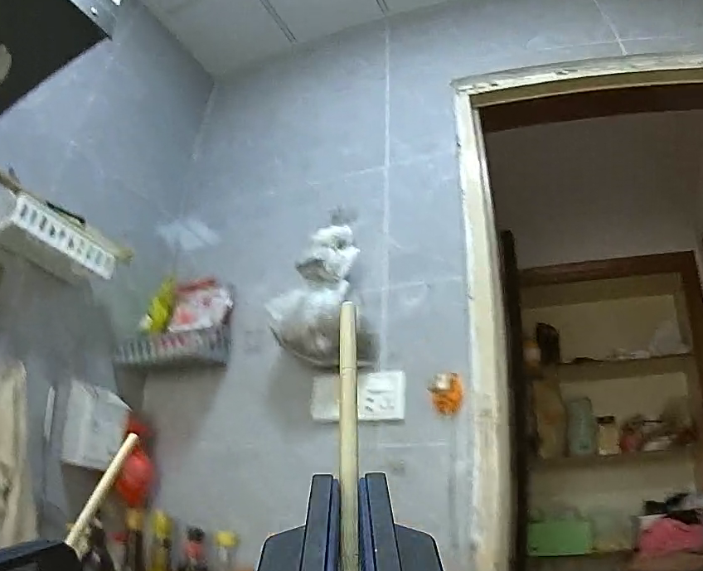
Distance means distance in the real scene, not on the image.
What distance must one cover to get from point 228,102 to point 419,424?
1147 millimetres

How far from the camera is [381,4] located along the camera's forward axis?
1309 mm

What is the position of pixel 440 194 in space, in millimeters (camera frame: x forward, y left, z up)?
(1022, -181, 188)

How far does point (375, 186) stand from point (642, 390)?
1.561m

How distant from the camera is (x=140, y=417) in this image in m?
1.085

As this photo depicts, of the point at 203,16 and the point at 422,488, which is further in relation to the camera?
the point at 203,16

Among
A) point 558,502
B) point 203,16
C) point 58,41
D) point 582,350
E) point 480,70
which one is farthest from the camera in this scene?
point 582,350

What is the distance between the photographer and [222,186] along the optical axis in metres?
1.307

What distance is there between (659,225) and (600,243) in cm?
30.3

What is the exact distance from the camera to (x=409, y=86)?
119.7 centimetres

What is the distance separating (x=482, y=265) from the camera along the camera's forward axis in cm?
92.7

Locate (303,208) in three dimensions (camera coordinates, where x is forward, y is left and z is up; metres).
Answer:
(1.151, 0.109, 0.177)

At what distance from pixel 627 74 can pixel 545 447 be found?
57.93 inches

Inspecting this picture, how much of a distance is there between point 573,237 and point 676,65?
50.46 inches

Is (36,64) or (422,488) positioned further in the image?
(422,488)

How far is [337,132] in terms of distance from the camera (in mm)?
1220

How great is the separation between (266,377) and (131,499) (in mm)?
392

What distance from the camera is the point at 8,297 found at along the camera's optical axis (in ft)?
2.667

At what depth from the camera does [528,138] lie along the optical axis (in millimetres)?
1789

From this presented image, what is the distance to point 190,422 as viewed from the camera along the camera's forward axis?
1.024 metres

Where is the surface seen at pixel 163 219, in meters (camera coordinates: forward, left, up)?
(1.276, 0.490, 0.184)

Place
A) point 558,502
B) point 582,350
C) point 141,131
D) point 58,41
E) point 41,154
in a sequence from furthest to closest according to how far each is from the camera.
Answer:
1. point 582,350
2. point 558,502
3. point 141,131
4. point 41,154
5. point 58,41

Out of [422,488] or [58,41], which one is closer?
[58,41]
